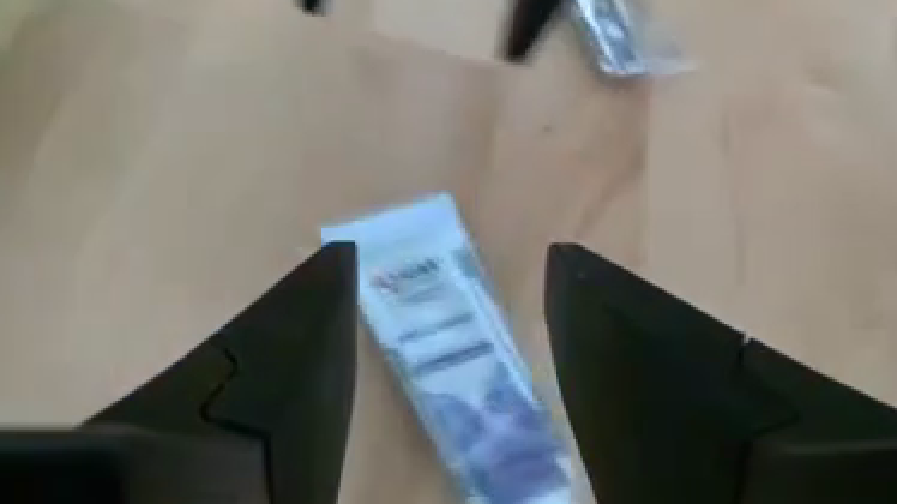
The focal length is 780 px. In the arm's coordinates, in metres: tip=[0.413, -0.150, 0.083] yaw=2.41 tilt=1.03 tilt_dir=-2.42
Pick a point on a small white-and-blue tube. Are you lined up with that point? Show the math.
Small white-and-blue tube: at (456, 363)
Going straight down, the gripper lands at: (359, 459)
Offset right in the image ≈ 0.019 m
Offset up in the image ≈ 0.017 m
Image right, in the arm's axes = (cos(yaw), sin(yaw)) = (cos(2.41), sin(2.41)) = (-0.744, 0.668)
Image up, in the arm's axes = (-sin(yaw), cos(yaw)) = (-0.668, -0.744)
Move = offset right × image right + offset up × image up = 0.019 × (-0.744, 0.668) + 0.017 × (-0.668, -0.744) = (-0.025, 0.000) m
New position = tip + move = (0.413, -0.150) + (-0.025, 0.000) = (0.388, -0.150) m
Length of the move = √((-0.025)² + 0.000²) = 0.025 m
Lined up (within 0.02 m)? 0.025 ≥ 0.02, so no
